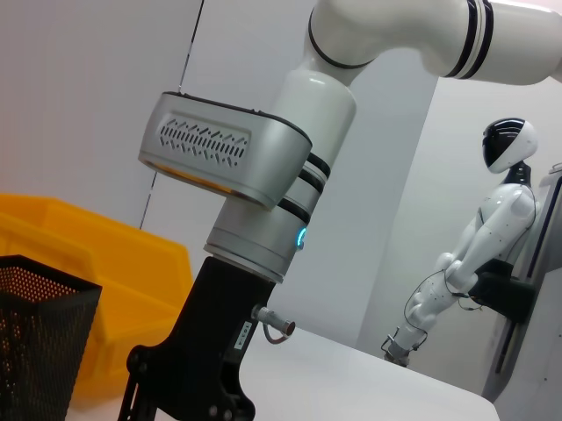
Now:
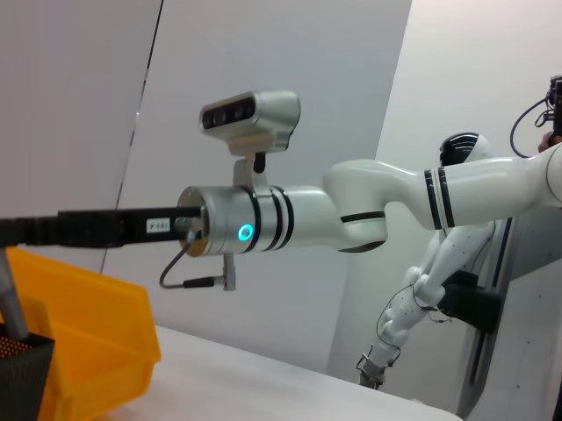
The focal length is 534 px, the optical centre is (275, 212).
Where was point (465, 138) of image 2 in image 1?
[510, 123]
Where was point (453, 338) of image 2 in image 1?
[481, 327]
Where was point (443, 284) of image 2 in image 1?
[476, 271]
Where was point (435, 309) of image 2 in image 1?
[466, 296]
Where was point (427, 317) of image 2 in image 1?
[456, 303]
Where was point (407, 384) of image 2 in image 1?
[430, 369]
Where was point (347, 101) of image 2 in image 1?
[395, 74]
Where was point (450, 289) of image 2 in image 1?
[483, 277]
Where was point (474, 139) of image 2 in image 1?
[520, 125]
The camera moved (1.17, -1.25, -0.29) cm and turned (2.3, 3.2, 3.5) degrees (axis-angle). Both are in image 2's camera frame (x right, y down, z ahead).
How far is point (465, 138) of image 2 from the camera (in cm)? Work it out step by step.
Match in image 1: (510, 123)
Lens distortion: small
With the camera's turn undone = (510, 123) rotated by (-2.3, -3.2, -3.5) degrees = (469, 134)
Disparity in x = 469 - 465 = 4 px, too small to triangulate
Estimated depth ≈ 204.6 cm
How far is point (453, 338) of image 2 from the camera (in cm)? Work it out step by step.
Match in image 1: (481, 327)
Lens distortion: small
With the camera's turn undone = (481, 327) rotated by (-2.3, -3.2, -3.5) degrees = (456, 335)
Disparity in x = 456 - 453 = 3 px, too small to triangulate
Estimated depth ≈ 245.4 cm
